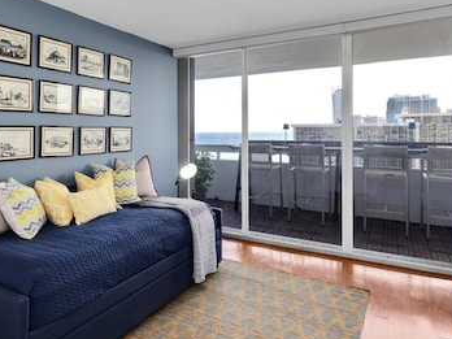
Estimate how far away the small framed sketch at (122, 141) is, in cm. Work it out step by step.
Endpoints: (121, 126), (121, 152)
Physical span ≈ 29.9 cm
Apparent span = 152 - 126 = 26 px
Focal length ≈ 340 px
Depth = focal length · physical span / apparent span = 340 · 29.9 / 26 = 391.0 cm
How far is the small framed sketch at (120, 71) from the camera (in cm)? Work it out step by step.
Endpoints: (120, 56), (120, 82)
Physical span ≈ 30.4 cm
Apparent span = 82 - 56 = 26 px
Depth = focal length · physical span / apparent span = 340 · 30.4 / 26 = 397.5 cm
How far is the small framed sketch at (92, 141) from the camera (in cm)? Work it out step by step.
Endpoints: (92, 126), (92, 154)
Physical span ≈ 29.2 cm
Apparent span = 154 - 126 = 28 px
Depth = focal length · physical span / apparent span = 340 · 29.2 / 28 = 354.6 cm
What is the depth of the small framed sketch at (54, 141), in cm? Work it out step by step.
Endpoints: (40, 141), (74, 141)
Physical span ≈ 32.1 cm
Apparent span = 74 - 40 = 34 px
Depth = focal length · physical span / apparent span = 340 · 32.1 / 34 = 321.0 cm
